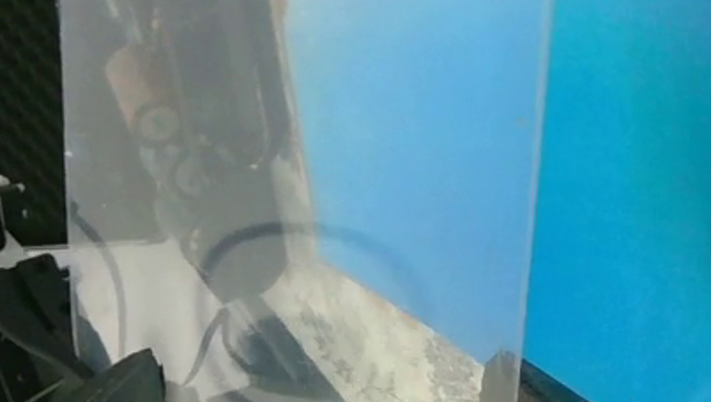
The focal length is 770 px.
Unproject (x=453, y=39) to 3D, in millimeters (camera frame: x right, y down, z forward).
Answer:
(32, -52, 257)

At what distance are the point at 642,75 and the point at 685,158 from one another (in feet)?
0.071

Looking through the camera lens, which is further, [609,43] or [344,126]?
[344,126]

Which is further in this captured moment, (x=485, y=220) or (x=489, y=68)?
(x=485, y=220)

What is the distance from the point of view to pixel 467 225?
27.4cm

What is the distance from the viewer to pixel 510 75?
22.9 centimetres

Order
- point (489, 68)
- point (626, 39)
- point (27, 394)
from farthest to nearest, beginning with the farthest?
point (27, 394) > point (489, 68) > point (626, 39)

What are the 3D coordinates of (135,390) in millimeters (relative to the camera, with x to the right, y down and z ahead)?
(-36, 31, 120)

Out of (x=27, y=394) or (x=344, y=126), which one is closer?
(x=344, y=126)

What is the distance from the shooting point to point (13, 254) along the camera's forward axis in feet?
1.464

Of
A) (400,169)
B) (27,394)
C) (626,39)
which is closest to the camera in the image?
(626,39)

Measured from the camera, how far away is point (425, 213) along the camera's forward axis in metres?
0.308

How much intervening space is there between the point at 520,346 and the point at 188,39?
31.3 cm

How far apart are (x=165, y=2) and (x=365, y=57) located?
0.213 m

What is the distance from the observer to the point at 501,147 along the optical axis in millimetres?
242

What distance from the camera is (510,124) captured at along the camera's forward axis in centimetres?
23.5

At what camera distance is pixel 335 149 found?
389 mm

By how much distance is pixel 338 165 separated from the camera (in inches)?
15.38

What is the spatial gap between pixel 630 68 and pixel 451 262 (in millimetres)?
128

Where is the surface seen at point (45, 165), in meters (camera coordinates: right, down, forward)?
(-0.304, -0.034, 0.740)

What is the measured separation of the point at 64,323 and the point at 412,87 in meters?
0.235

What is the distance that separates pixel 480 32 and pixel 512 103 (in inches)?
1.02

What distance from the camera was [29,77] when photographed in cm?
71.7
